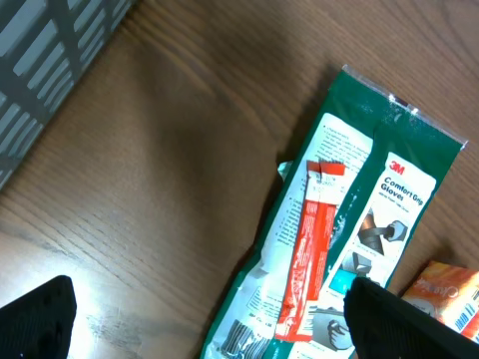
need to line up on the orange box @ [460, 297], how much each way
Measure in inches. Format: JSON Positive means right and down.
Answer: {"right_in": 8.7, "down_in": 5.7}
Fingertips: closer than 4 inches to the packet @ [340, 213]? Format: JSON
Answer: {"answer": false}
i need the depth for the orange box @ [460, 297]
Measure in inches. Format: JSON
Answer: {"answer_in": 11.1}
